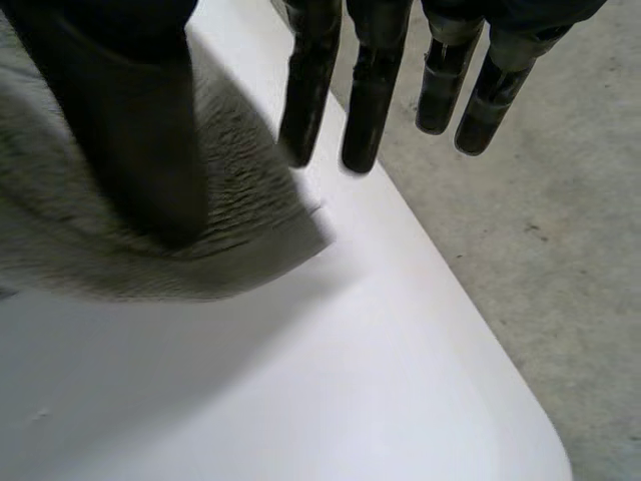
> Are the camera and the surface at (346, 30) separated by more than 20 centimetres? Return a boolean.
True
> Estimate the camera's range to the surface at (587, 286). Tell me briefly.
The surface at (587, 286) sits about 44.3 centimetres away.
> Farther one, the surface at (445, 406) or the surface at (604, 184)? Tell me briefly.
Probably the surface at (604, 184).
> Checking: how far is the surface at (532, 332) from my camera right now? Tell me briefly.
About 47.5 centimetres from the camera.
